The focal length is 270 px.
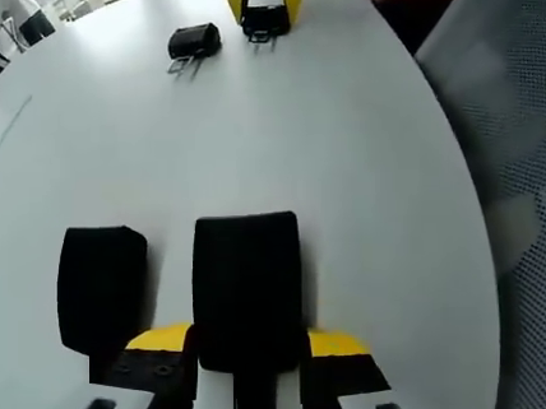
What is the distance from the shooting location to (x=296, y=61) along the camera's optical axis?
0.23 m

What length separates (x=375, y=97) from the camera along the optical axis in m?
0.21

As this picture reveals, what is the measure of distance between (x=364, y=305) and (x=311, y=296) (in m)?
0.03

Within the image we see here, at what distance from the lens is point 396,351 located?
12.1 cm

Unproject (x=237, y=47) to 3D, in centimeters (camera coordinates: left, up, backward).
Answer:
(3.4, 16.9, -25.4)

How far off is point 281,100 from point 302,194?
8.9 centimetres

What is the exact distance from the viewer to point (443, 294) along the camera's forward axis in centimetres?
13.2

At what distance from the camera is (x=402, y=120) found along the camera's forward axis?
193mm

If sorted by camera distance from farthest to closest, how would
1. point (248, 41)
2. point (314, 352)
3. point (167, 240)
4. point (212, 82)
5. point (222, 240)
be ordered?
point (248, 41) > point (212, 82) > point (167, 240) > point (222, 240) > point (314, 352)

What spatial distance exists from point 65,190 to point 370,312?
0.811ft

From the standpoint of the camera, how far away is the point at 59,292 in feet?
0.38

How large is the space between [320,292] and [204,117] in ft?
0.52

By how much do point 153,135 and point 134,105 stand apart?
0.06 meters

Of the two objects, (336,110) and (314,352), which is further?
(336,110)

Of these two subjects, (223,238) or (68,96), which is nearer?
(223,238)

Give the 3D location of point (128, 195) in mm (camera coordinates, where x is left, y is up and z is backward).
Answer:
(104, 6, -175)

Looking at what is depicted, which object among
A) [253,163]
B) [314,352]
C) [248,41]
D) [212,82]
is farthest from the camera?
[248,41]

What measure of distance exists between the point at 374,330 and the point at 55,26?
11.227 ft

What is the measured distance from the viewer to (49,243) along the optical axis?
16.0 centimetres

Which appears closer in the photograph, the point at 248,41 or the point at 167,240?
the point at 167,240

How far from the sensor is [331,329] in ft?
0.43

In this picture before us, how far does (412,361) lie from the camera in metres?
0.12

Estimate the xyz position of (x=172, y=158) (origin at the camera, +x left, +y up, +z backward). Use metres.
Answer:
(0.074, 0.034, -0.188)
